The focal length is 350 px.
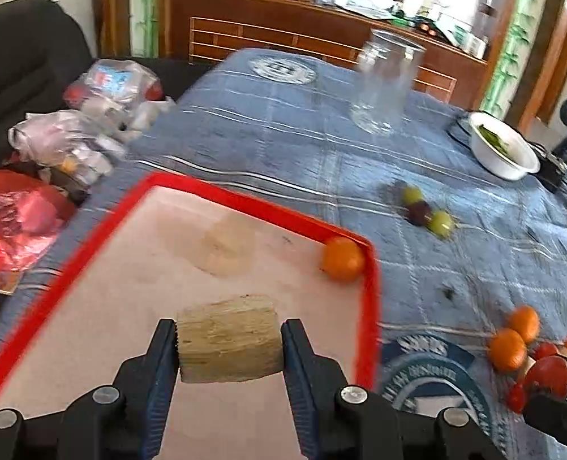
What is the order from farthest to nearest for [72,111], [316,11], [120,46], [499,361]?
1. [120,46]
2. [316,11]
3. [72,111]
4. [499,361]

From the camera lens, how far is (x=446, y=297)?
0.30 m

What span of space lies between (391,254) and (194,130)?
0.858 ft

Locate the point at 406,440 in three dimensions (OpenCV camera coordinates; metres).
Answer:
(0.031, 0.049, 0.068)

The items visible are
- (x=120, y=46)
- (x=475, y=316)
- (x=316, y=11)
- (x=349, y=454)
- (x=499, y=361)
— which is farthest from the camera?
(x=120, y=46)

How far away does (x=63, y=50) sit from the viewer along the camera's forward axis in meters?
0.87

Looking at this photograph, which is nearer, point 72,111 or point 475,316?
point 475,316

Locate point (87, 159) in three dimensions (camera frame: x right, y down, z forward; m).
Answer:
(-0.429, -0.163, 0.676)

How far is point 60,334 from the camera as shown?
0.18m

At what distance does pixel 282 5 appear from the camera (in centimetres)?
99.8

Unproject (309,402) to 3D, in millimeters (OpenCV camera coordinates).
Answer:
(8, 43, 80)

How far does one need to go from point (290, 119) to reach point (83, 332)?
1.273 feet

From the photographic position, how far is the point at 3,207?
486 millimetres

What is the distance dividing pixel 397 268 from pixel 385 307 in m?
0.05

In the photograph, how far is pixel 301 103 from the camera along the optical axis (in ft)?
1.72

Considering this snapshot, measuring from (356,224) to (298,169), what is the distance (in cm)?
8.4

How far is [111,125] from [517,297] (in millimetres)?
907

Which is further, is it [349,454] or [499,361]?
[499,361]

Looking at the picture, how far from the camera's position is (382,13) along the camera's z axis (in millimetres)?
1056

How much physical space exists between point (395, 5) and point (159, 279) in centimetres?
137.0

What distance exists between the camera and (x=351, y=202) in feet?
1.21

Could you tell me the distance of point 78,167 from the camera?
2.190 feet

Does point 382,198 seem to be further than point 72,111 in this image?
No
